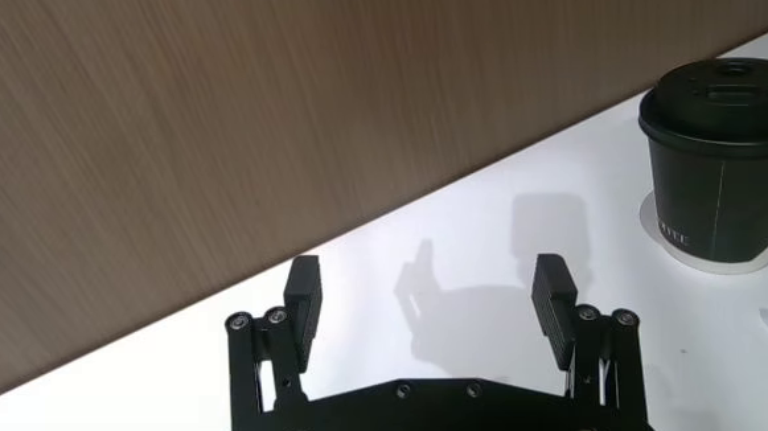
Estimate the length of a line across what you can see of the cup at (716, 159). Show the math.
Actual span ≈ 11.6 cm
Endpoints: (674, 248), (764, 60)
Span in pixels = √((764 − 674)² + (248 − 60)²) = 208 px
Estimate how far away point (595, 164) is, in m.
0.41
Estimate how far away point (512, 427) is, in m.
0.11
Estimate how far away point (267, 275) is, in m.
0.35
